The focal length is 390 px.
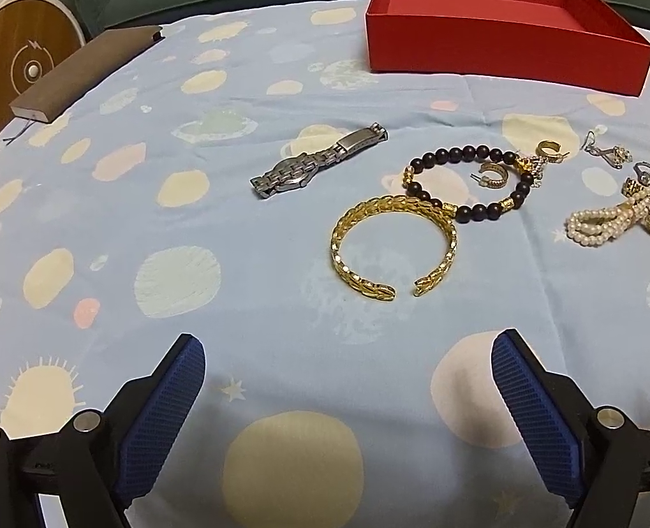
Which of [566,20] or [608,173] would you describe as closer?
[608,173]

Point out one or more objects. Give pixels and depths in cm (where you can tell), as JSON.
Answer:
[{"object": "open red box", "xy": [507, 41], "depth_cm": 23.4}, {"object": "dark bead bracelet", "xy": [465, 184]}, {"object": "blue patterned cloth", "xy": [105, 200], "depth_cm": 23.9}]

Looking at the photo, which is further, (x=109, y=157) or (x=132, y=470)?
(x=109, y=157)

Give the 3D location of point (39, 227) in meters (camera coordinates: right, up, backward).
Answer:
(-0.211, 0.022, -0.236)

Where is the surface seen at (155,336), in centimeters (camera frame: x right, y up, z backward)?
(-7.9, -3.5, -17.1)

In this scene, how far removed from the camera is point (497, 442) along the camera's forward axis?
0.123 meters

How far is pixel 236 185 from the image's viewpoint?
22.5 cm

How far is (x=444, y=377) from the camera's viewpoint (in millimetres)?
143

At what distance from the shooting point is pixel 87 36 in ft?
3.121

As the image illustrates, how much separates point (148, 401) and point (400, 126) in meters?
0.214

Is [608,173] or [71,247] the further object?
[71,247]

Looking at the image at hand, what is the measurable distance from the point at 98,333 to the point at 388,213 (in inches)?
6.32

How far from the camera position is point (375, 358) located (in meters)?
0.152

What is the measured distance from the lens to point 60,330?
18.0 cm

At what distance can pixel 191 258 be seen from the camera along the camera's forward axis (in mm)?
196

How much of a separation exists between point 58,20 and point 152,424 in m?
1.276

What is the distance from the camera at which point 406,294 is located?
0.167 meters

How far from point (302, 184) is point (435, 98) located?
119 millimetres
